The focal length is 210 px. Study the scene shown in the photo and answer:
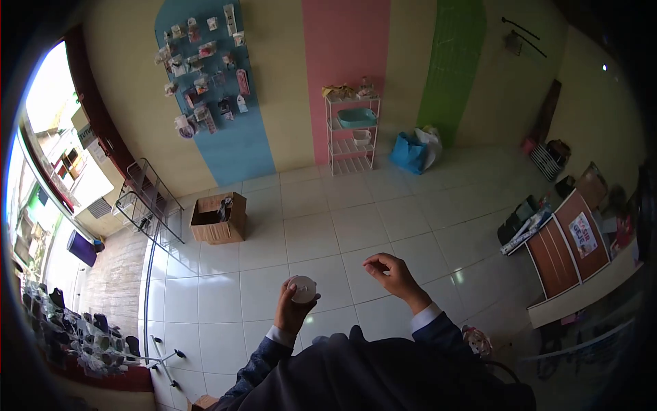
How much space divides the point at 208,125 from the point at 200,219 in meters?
0.741

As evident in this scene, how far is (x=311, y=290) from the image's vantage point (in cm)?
42.3

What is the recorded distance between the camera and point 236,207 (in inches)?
58.02

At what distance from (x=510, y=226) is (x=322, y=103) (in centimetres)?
199.5

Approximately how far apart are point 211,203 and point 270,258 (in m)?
0.638

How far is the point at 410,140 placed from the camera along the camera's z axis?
6.263 feet

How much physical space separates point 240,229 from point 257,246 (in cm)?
19.3

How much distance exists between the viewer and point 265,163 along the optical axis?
1870mm

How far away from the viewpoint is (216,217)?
1484 mm

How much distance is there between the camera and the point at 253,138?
160.7cm

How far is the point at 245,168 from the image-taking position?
1824 mm

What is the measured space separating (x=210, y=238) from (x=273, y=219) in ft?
1.845

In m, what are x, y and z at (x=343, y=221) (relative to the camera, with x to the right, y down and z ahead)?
(0.113, 0.068, 1.738)

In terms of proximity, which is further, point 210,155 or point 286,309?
point 210,155

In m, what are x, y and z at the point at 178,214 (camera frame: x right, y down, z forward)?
(-1.487, 0.020, 1.677)

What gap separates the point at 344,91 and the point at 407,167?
0.956m

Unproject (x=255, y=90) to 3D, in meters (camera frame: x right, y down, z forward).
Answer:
(-0.541, -0.887, 1.278)

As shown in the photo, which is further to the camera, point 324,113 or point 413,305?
point 324,113

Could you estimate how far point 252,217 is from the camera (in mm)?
1737

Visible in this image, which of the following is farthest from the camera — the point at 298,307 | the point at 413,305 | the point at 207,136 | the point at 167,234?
the point at 167,234

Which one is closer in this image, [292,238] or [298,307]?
[298,307]

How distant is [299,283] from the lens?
425 millimetres

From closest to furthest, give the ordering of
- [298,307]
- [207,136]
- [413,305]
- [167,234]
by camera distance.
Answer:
[413,305]
[298,307]
[207,136]
[167,234]
